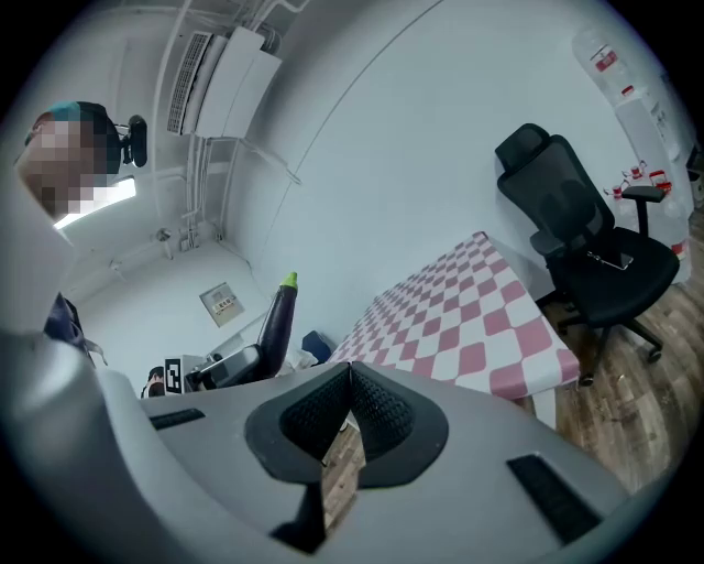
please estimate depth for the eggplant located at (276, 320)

The distance between the camera and the eggplant located at (276, 320) comes out to 218 mm.

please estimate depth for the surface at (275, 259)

The distance between the camera and the surface at (275, 259) comes out to 2048 mm.

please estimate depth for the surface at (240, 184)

The distance between the camera and the surface at (240, 184) comes out to 1806 mm.

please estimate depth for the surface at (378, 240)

The distance between the camera and the surface at (378, 240) comes out to 1274 mm.

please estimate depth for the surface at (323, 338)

The distance between the camera and the surface at (323, 338) comes out to 2266 mm.

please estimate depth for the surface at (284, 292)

The distance between the camera and the surface at (284, 292) comes out to 234 mm.

